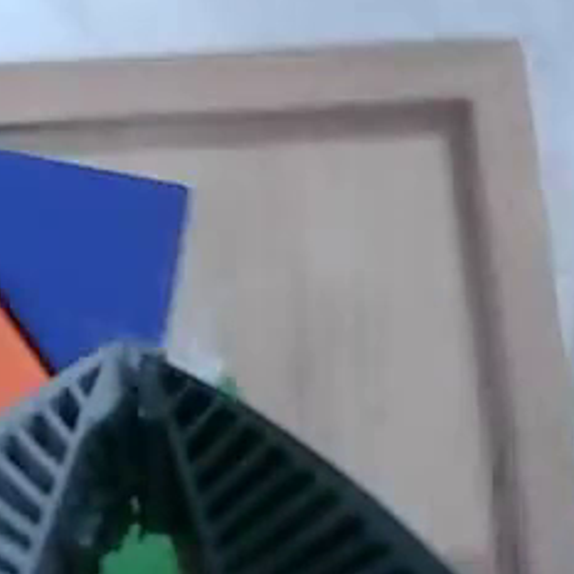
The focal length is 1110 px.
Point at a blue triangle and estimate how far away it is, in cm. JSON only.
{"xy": [75, 245], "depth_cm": 18.2}
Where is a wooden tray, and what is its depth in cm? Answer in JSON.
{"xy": [363, 257], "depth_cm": 18.8}
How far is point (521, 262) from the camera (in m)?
0.19
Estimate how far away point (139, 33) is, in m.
0.19
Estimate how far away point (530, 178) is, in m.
0.19
